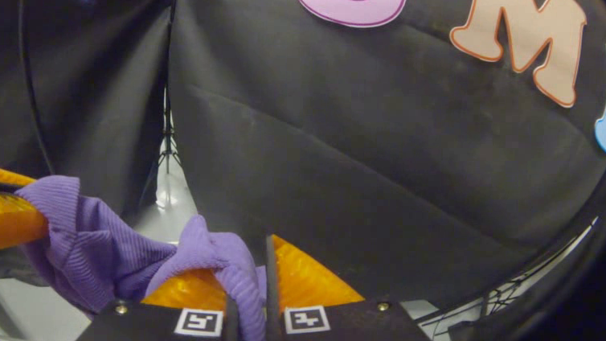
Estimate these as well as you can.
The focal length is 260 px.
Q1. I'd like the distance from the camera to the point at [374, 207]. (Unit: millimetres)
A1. approx. 642 millimetres

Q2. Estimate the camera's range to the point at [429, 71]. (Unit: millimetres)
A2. approx. 424 millimetres

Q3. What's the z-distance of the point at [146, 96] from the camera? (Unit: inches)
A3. approx. 26.0 inches

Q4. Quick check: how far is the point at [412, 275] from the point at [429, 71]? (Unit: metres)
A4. approx. 0.672 metres

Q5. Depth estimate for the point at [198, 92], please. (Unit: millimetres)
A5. approx. 671 millimetres

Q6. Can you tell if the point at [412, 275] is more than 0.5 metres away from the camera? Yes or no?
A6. yes

